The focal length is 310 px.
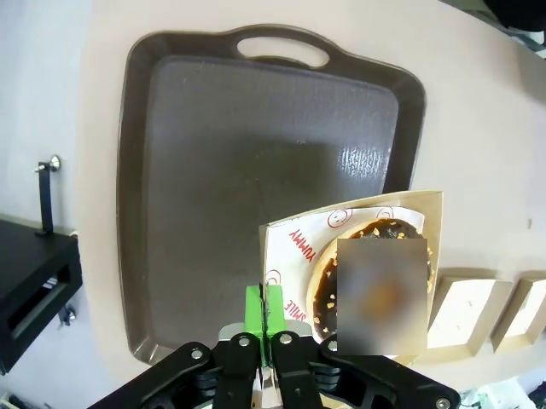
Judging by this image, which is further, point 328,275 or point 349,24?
point 349,24

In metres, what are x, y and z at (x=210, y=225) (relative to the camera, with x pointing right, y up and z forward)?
(-0.065, -0.017, 0.318)

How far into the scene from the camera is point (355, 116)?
0.953 feet

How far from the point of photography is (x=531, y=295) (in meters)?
0.385

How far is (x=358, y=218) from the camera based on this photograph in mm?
165

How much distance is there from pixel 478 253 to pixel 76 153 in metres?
0.513

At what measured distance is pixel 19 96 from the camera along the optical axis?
85.7 cm

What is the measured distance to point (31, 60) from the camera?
820 mm

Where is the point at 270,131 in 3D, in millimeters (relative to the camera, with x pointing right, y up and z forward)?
(-2, 75, 293)

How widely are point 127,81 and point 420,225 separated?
267mm

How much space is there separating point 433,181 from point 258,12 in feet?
0.855

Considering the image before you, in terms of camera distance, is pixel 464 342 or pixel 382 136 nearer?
pixel 382 136

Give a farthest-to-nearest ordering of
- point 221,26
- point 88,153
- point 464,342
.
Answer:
point 464,342 → point 88,153 → point 221,26

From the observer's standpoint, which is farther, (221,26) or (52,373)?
(52,373)

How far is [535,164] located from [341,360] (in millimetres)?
426

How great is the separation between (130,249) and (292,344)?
268 millimetres

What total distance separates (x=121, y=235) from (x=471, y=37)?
0.451 m

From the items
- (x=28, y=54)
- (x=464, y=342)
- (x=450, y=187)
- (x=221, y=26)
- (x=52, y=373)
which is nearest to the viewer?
(x=221, y=26)

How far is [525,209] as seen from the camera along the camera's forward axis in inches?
13.17

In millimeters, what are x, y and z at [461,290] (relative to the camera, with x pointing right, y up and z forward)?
(263, -115, 365)

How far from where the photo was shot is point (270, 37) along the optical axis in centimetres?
26.3

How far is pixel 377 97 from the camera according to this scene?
28.5cm

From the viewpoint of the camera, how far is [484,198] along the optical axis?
326mm
